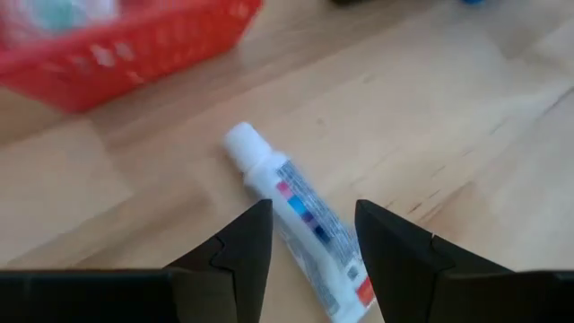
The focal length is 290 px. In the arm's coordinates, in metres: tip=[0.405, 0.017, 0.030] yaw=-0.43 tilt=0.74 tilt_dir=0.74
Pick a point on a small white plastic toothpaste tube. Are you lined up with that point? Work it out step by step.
Small white plastic toothpaste tube: at (300, 231)
Spot straight below the gripper: (302, 219)
Gap right in the picture ≈ 0.000 m
Gap up in the picture ≈ -0.004 m
Picture right, in the arm's axes = (cos(yaw), sin(yaw)) = (cos(-0.43), sin(-0.43)) = (0.909, -0.417)
Picture up, in the arm's axes = (-sin(yaw), cos(yaw)) = (0.417, 0.909)
Move = gap right × picture right + gap up × picture up = 0.000 × (0.909, -0.417) + (-0.004) × (0.417, 0.909) = (-0.002, -0.004) m
Goal = tip + move = (0.405, 0.017) + (-0.002, -0.004) = (0.403, 0.013) m
Distance to move = √((-0.002)² + (-0.004)²) = 0.004 m
Lined up (within 0.02 m)? 0.004 < 0.02, so yes
